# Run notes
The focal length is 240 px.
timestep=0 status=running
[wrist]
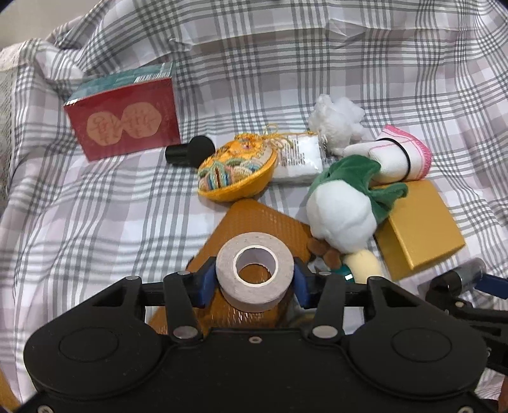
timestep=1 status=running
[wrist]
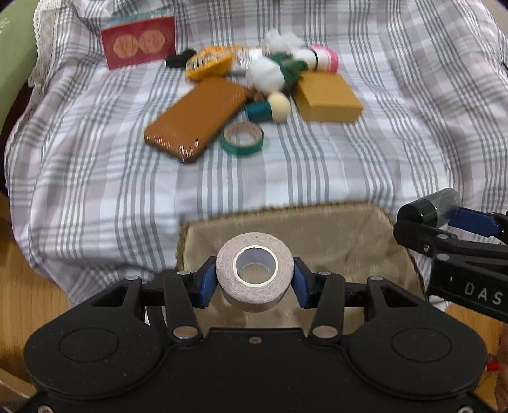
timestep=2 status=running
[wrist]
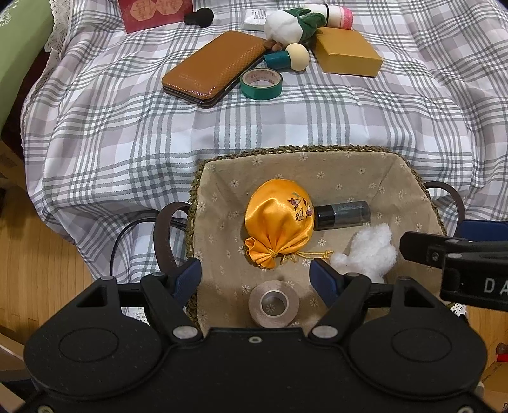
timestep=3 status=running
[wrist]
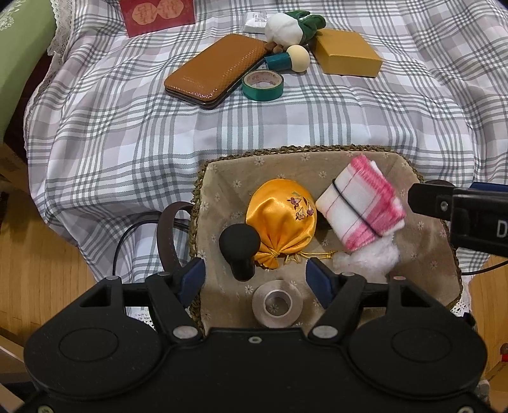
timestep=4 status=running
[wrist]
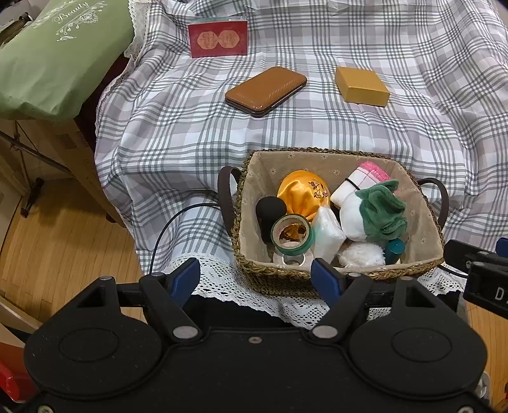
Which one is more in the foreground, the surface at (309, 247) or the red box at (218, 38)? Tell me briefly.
It looks like the surface at (309, 247) is nearer.

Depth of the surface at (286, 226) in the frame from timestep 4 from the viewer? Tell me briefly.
Maybe 28.8 centimeters.

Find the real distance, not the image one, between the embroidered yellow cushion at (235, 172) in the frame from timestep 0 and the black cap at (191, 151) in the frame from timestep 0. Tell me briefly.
I get 7.7 centimeters.

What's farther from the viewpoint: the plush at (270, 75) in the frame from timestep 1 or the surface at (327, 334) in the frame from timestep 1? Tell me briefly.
The plush at (270, 75) in the frame from timestep 1 is deeper.

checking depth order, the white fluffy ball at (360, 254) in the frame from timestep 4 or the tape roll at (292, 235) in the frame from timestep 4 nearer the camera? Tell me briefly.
The white fluffy ball sits closer.

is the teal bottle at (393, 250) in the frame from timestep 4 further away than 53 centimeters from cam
No

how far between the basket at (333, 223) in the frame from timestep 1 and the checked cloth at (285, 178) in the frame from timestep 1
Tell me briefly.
7.4 centimeters or so.

